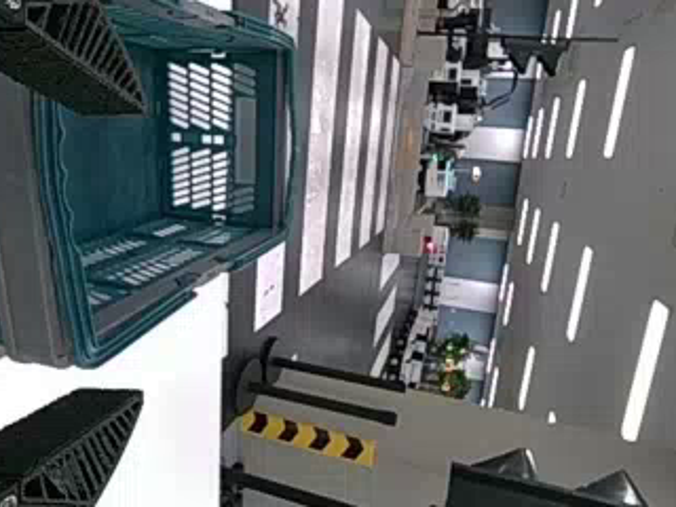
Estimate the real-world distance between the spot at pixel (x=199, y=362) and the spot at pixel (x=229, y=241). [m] It's about 0.29 m.
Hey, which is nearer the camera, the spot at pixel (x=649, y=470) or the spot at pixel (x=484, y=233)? The spot at pixel (x=649, y=470) sits closer.
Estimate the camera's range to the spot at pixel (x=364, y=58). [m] Roughly 4.21 m from the viewpoint.
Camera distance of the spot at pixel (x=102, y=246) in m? Looks like 0.42 m.
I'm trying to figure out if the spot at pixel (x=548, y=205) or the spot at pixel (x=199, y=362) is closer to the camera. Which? It's the spot at pixel (x=199, y=362).
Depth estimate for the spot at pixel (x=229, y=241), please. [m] The spot at pixel (x=229, y=241) sits about 0.44 m away.
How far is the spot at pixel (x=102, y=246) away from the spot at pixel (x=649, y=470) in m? Around 3.09 m.
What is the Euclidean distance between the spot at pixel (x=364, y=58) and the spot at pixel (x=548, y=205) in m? That's roughly 6.29 m.
